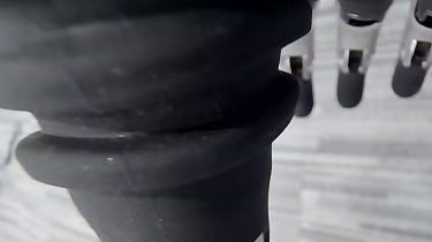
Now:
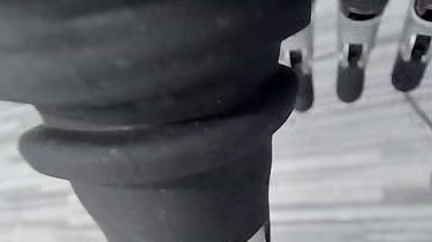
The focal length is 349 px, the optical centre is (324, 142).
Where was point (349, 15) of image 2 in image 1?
on the gripper
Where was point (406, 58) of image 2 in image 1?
on the gripper
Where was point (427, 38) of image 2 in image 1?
on the gripper
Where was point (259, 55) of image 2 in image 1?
on the gripper
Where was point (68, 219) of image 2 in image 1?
hidden
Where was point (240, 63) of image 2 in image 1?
on the gripper
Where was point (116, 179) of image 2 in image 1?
on the gripper
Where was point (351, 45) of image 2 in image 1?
on the gripper
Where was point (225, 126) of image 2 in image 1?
on the gripper
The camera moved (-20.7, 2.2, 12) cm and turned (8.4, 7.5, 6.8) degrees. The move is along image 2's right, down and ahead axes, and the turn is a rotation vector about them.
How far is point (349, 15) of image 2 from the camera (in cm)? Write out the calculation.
Match in image 1: it moves with the camera, so can't triangulate
Estimated depth ~ 11.5 cm
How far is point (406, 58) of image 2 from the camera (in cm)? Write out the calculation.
Match in image 1: it moves with the camera, so can't triangulate
Estimated depth ~ 19.1 cm
